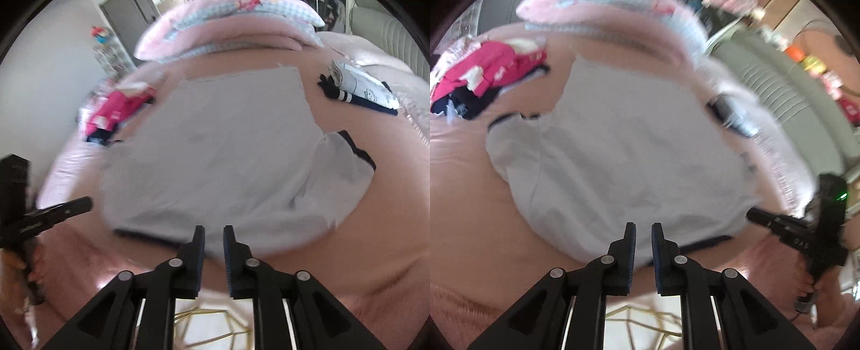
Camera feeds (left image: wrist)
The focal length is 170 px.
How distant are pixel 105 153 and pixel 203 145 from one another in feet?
1.063

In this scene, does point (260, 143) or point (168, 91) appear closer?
point (260, 143)

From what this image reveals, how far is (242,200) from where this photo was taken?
0.203 metres

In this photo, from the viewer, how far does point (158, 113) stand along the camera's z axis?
404 mm

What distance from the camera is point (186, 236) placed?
20.2 centimetres

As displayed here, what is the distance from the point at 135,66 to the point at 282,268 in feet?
10.887

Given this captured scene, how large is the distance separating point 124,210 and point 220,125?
0.230m

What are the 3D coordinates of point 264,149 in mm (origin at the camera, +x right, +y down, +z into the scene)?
(73, -54, 232)

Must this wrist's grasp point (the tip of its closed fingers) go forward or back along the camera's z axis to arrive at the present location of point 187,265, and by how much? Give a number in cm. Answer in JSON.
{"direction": "back", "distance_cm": 4.8}

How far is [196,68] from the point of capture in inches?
21.11

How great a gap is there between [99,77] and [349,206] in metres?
2.867

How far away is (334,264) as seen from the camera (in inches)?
5.11

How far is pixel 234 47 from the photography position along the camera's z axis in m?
0.591

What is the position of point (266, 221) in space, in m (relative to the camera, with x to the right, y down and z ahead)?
(0.059, 0.040, 0.180)

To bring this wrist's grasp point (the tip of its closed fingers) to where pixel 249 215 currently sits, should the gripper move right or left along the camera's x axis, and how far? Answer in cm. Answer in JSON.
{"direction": "right", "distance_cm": 4.0}

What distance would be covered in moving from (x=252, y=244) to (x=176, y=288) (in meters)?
0.124

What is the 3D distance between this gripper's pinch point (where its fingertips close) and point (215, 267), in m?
0.072

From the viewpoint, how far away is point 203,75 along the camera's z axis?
0.464 metres

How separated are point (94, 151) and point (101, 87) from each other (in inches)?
78.39

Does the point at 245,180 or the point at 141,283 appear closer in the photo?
the point at 141,283

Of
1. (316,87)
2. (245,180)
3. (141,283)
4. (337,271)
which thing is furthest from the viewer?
(316,87)

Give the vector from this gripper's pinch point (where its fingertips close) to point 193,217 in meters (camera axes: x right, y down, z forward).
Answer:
(-0.029, 0.002, 0.082)

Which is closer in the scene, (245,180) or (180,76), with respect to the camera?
(245,180)

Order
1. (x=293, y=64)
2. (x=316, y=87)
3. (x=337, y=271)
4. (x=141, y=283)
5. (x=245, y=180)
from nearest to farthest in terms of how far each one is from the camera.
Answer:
(x=141, y=283), (x=337, y=271), (x=245, y=180), (x=316, y=87), (x=293, y=64)

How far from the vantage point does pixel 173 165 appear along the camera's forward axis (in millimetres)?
271

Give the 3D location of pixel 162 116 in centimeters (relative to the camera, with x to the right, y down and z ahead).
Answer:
(-13.3, -18.0, 38.2)

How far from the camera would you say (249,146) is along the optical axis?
24.3 centimetres
